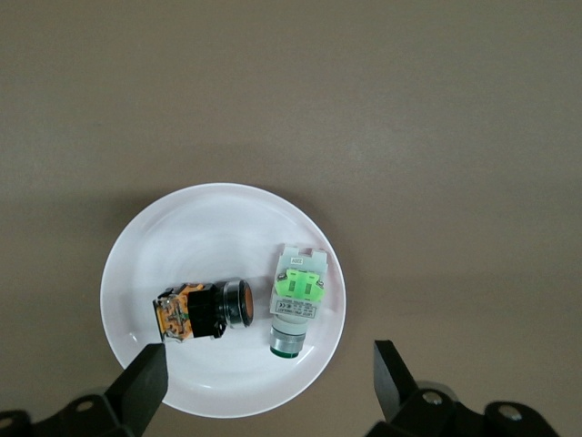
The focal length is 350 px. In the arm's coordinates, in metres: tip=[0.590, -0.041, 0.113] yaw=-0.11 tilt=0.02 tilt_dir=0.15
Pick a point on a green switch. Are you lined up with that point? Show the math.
Green switch: at (297, 299)
Where the gripper would land: (274, 289)
Error right in the picture ≈ 0.017 m
Error up in the picture ≈ -0.008 m
Picture right, in the arm's axes = (cos(yaw), sin(yaw)) = (cos(-0.11), sin(-0.11)) = (0.994, -0.110)
Picture up, in the arm's axes = (-sin(yaw), cos(yaw)) = (0.110, 0.994)
Move = error right × picture right + error up × picture up = 0.017 × (0.994, -0.110) + (-0.008) × (0.110, 0.994) = (0.016, -0.010) m
Target = tip + move = (0.590, -0.041) + (0.016, -0.010) = (0.606, -0.051) m
Distance to move = √(0.016² + (-0.010)²) = 0.019 m
Lined up (within 0.02 m)? 0.019 < 0.02, so yes
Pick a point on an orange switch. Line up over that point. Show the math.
Orange switch: at (201, 310)
Where the gripper would land: (274, 289)
Error right in the picture ≈ -0.052 m
Error up in the picture ≈ -0.015 m
Picture right, in the arm's axes = (cos(yaw), sin(yaw)) = (cos(-0.11), sin(-0.11)) = (0.994, -0.110)
Picture up, in the arm's axes = (-sin(yaw), cos(yaw)) = (0.110, 0.994)
Move = error right × picture right + error up × picture up = -0.052 × (0.994, -0.110) + (-0.015) × (0.110, 0.994) = (-0.053, -0.009) m
Target = tip + move = (0.590, -0.041) + (-0.053, -0.009) = (0.537, -0.050) m
Distance to move = √((-0.053)² + (-0.009)²) = 0.054 m
Already lined up (within 0.02 m)? 0.054 ≥ 0.02, so no
